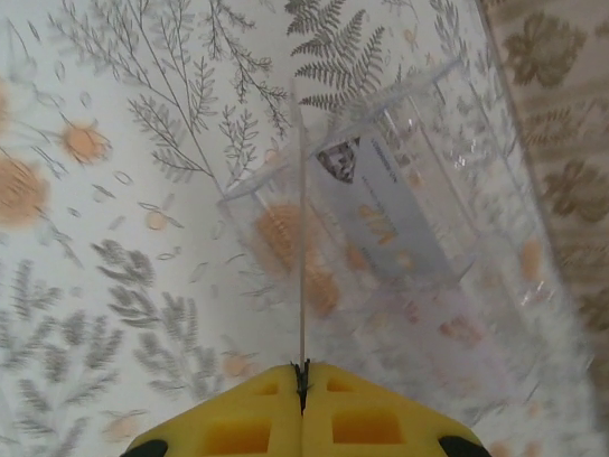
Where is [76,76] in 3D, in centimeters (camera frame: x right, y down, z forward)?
(-10.6, -7.0, 19.8)

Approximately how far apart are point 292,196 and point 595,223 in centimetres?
34.0

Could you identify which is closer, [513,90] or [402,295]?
[402,295]

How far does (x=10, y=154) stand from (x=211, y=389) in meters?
0.148

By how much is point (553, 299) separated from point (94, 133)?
434 millimetres

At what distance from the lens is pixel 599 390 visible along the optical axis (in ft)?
1.652

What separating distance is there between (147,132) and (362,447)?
0.194 m

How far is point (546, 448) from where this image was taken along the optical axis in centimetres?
41.9

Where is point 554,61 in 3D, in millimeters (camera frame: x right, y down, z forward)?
(226, -151, 394)

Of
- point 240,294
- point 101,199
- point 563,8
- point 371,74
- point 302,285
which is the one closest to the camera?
point 101,199

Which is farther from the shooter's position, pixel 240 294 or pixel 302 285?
pixel 302 285

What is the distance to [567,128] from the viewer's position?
0.412m

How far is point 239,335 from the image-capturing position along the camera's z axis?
0.241m

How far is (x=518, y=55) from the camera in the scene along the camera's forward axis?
0.413 m

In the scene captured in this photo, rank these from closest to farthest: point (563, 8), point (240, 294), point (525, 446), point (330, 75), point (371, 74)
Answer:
1. point (240, 294)
2. point (330, 75)
3. point (371, 74)
4. point (563, 8)
5. point (525, 446)

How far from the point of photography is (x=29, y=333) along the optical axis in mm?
185

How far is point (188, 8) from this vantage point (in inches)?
9.06

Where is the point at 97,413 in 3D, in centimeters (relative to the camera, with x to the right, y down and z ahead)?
(-9.5, 8.5, 19.9)

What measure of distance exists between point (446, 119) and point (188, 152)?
219 mm

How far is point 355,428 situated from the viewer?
72 mm

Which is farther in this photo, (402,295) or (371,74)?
(371,74)

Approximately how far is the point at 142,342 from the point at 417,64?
0.274 m

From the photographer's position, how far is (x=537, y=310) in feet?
1.377
